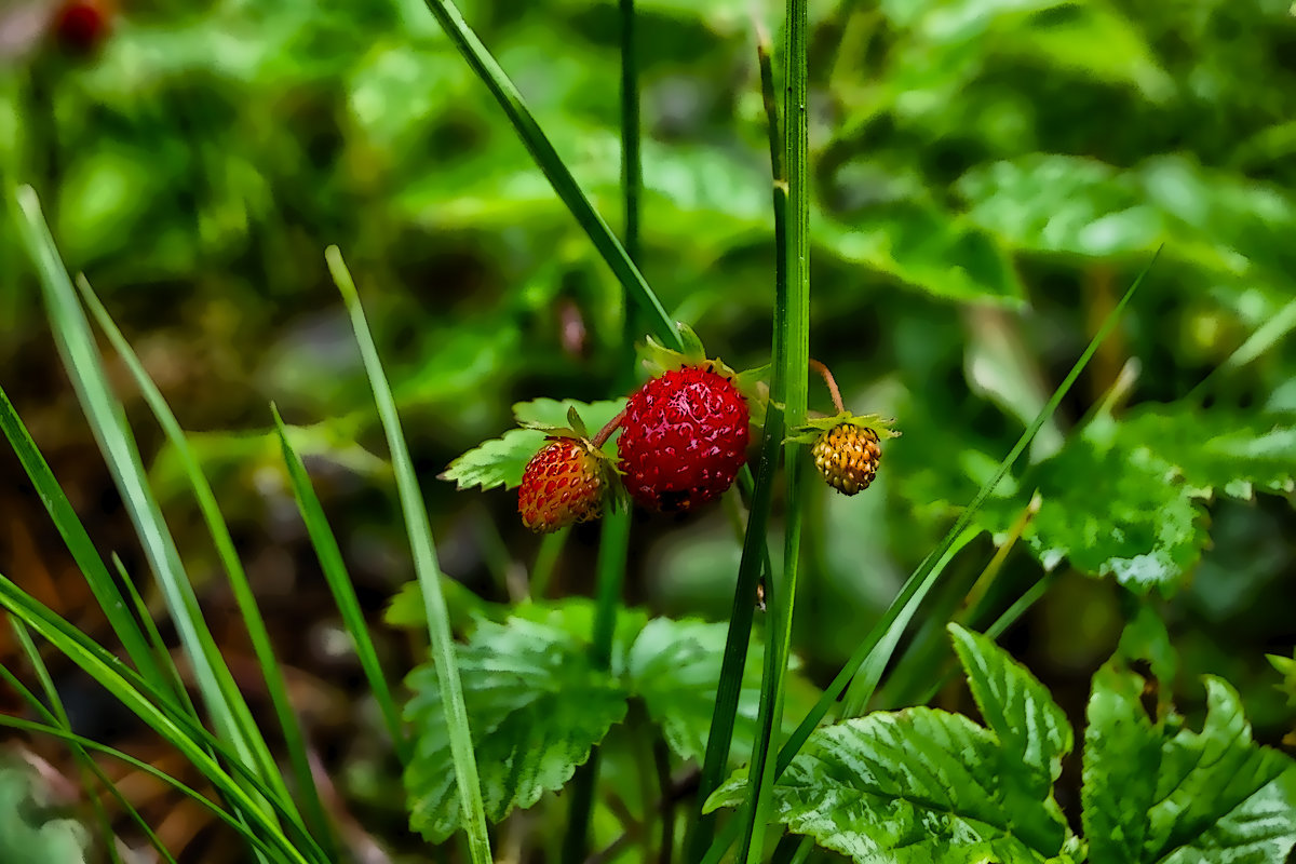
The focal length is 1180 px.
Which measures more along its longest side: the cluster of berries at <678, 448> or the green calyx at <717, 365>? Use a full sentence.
The larger object between the cluster of berries at <678, 448> and the green calyx at <717, 365> turns out to be the cluster of berries.
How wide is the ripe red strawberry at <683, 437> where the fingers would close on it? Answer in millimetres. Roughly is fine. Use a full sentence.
To fit around the ripe red strawberry at <683, 437>, the fingers should spread 12 millimetres.
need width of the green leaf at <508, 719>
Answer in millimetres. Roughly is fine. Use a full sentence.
From the image, the width of the green leaf at <508, 719> is estimated at 18 millimetres.
